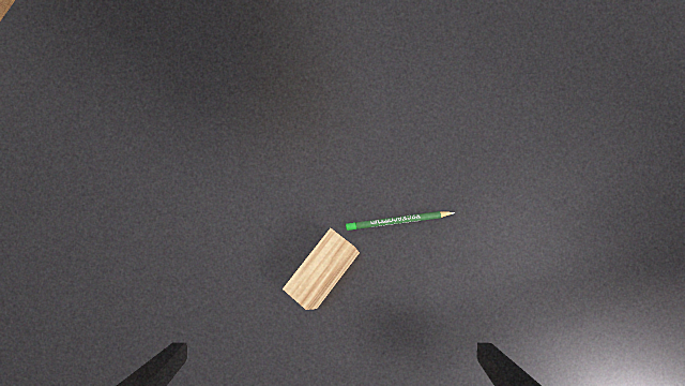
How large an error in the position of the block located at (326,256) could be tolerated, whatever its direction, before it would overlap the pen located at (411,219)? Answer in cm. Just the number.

1.2

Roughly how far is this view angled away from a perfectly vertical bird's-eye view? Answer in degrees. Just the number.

18

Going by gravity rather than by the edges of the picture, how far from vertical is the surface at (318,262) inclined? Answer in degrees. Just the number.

90

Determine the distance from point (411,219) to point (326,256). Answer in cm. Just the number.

11.5

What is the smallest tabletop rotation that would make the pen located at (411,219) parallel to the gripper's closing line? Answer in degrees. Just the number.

6

